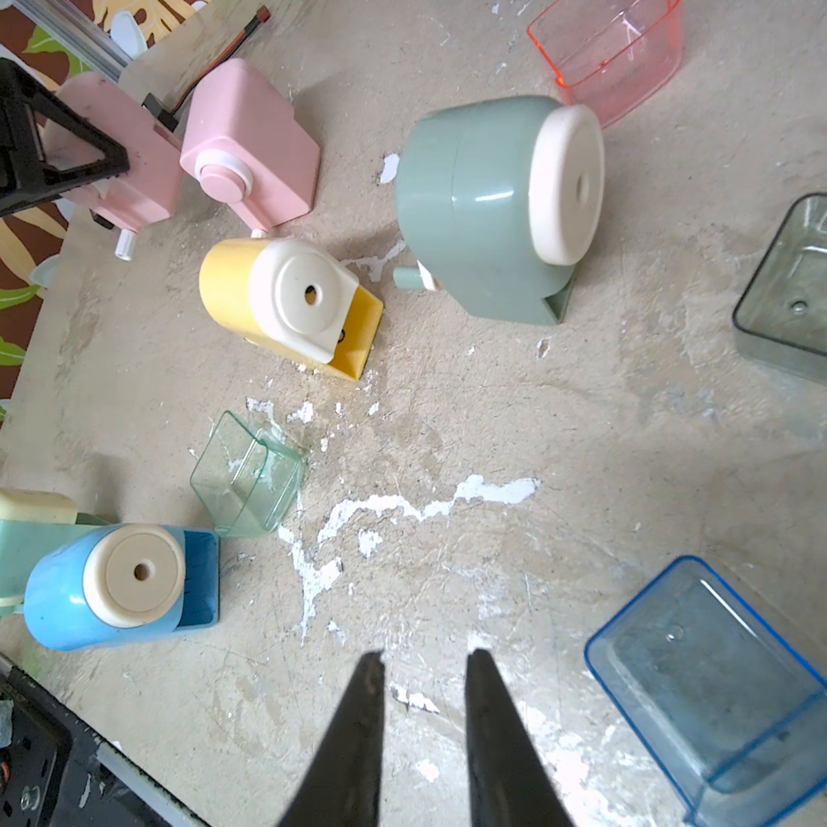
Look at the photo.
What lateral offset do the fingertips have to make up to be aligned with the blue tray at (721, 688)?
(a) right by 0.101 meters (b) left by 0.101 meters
a
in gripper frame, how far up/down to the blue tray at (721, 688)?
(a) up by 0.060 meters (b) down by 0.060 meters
b
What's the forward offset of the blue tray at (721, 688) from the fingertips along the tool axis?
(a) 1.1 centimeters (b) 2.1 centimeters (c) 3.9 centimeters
c
